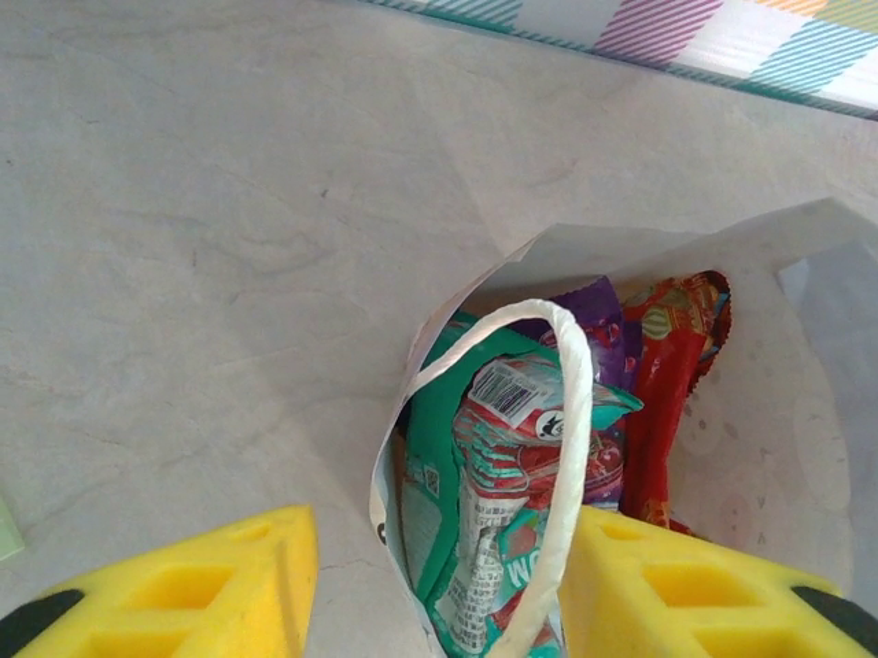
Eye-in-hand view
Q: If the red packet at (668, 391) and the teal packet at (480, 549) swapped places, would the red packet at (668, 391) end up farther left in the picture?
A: yes
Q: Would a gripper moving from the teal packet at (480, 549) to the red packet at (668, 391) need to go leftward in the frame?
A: no
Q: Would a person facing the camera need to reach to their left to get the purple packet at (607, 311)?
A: yes
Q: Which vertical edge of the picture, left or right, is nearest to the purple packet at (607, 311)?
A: right
